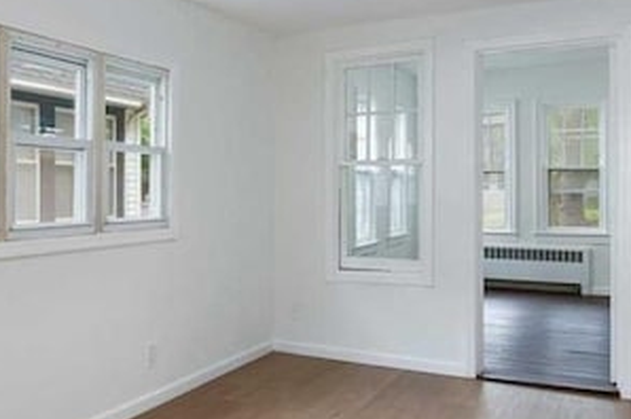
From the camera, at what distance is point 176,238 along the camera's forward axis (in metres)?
4.39

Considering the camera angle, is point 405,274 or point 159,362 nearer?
point 159,362

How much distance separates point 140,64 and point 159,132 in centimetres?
48

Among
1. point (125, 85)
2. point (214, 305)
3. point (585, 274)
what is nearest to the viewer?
point (125, 85)

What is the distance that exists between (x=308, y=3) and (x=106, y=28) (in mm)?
1552

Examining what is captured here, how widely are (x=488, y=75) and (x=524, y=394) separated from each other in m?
5.23

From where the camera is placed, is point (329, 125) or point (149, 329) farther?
point (329, 125)

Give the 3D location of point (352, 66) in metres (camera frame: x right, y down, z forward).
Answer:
(0.27, -1.14, 5.56)

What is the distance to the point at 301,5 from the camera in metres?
4.75

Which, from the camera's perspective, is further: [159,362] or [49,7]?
[159,362]

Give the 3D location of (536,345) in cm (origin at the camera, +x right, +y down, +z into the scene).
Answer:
(176, 112, 622)

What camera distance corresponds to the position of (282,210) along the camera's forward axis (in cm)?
573

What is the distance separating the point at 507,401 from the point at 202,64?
2955 mm

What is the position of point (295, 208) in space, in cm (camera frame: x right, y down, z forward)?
(-19, -1, 569)

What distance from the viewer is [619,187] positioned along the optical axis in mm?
4908

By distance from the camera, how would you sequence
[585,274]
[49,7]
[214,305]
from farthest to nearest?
[585,274] > [214,305] > [49,7]

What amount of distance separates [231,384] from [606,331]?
3802 mm

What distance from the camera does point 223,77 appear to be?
16.3ft

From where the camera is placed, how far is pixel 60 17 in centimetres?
332

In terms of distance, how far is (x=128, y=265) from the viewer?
392 cm

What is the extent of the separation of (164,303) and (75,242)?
98 cm

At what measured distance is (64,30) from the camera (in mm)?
3344

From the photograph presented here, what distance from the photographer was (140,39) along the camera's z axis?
399 cm
